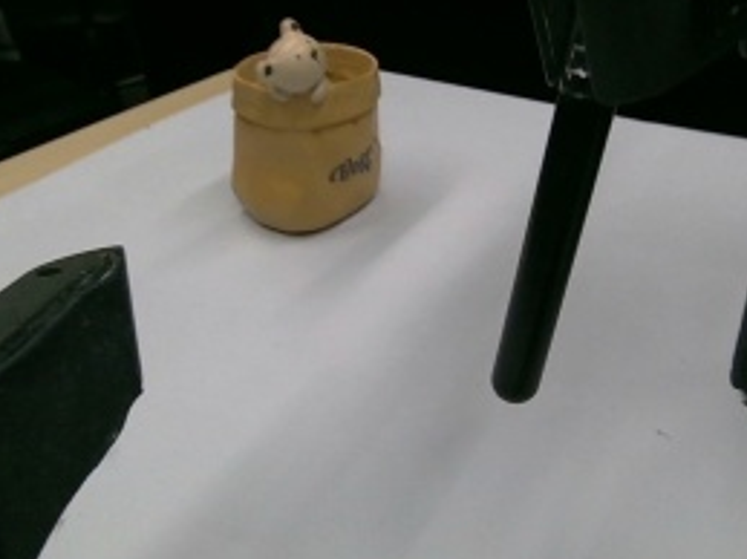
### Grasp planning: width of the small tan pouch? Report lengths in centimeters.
Close to 7.4 centimeters.

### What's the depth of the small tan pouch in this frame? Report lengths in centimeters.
30.5 centimeters, roughly.

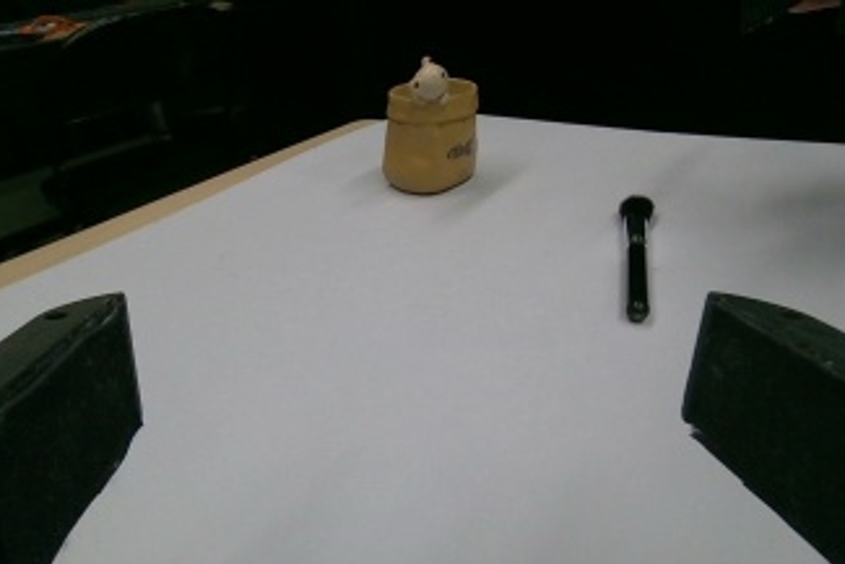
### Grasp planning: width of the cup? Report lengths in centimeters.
Close to 7.1 centimeters.

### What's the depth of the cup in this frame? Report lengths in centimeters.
45.2 centimeters, roughly.

